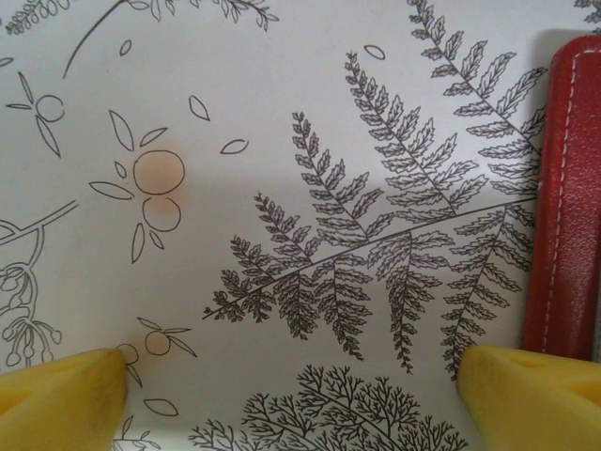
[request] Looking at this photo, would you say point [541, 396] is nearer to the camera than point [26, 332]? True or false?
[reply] True
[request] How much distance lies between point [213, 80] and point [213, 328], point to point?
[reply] ~6.1cm
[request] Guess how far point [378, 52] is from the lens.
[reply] ~8.3cm
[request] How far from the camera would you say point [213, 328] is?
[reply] ~9.3cm
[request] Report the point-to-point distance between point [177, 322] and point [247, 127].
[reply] ~5.2cm
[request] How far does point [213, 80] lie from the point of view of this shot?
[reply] ~8.5cm
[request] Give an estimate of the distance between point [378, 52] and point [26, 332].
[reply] ~11.3cm
